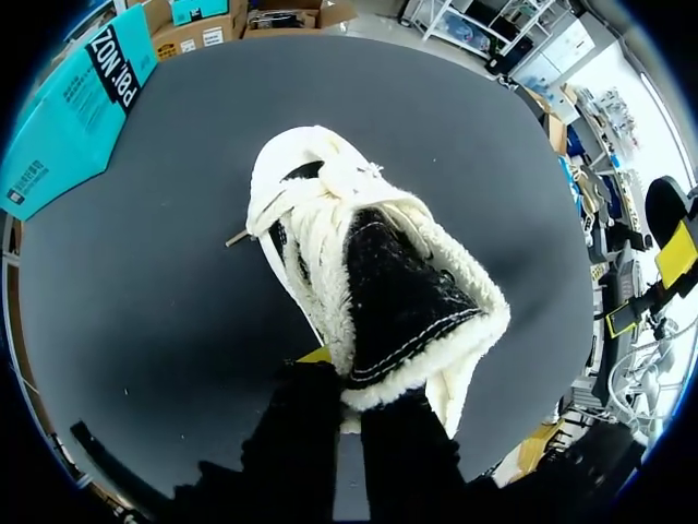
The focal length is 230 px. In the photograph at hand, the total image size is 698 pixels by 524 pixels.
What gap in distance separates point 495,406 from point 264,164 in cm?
32.9

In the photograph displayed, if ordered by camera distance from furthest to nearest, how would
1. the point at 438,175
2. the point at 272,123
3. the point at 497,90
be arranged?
the point at 497,90 → the point at 438,175 → the point at 272,123

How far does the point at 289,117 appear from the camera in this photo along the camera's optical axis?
19.3cm

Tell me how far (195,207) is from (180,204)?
0.68 inches

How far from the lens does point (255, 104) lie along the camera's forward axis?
0.616 feet

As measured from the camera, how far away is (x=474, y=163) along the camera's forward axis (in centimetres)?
24.1

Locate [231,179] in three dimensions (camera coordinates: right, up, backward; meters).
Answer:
(-0.101, 0.065, -0.169)

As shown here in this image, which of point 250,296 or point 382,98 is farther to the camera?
point 382,98

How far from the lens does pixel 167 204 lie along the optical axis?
0.151 meters

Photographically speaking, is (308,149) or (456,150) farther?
(456,150)

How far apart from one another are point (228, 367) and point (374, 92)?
0.318 m

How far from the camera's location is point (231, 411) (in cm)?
13.4

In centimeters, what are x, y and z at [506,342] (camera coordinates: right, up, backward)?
(17.5, -9.7, -20.4)

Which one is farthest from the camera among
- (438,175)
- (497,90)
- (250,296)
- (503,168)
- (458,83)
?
(497,90)

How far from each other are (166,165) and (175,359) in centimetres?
17.5

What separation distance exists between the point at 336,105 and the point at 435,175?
12.9 centimetres

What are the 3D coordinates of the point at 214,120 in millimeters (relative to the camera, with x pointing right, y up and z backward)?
(-139, 138, -174)

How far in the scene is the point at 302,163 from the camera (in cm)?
12.4

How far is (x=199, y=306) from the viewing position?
0.477ft

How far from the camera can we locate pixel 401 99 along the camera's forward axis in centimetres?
23.4

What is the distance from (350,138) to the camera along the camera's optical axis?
20.2cm

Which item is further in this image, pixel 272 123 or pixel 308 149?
pixel 272 123

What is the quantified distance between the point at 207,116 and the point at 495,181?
347mm
